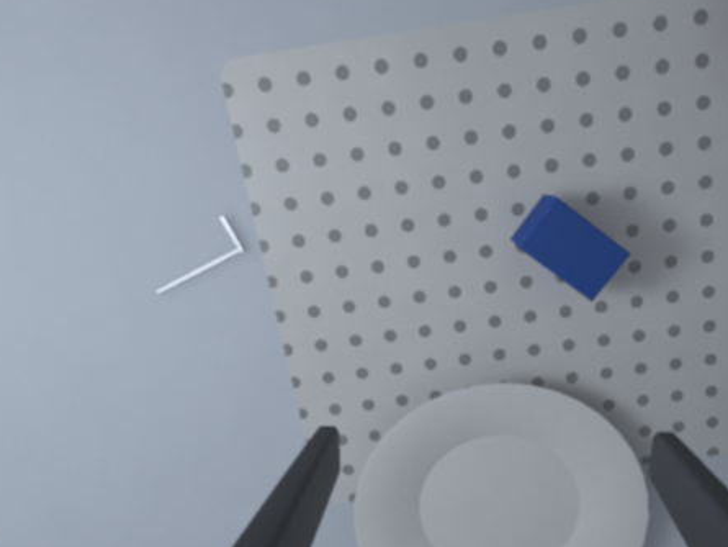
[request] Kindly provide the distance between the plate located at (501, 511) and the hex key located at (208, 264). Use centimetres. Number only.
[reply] 22.3
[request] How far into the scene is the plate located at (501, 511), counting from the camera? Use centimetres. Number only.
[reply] 29.5
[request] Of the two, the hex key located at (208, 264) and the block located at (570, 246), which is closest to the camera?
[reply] block
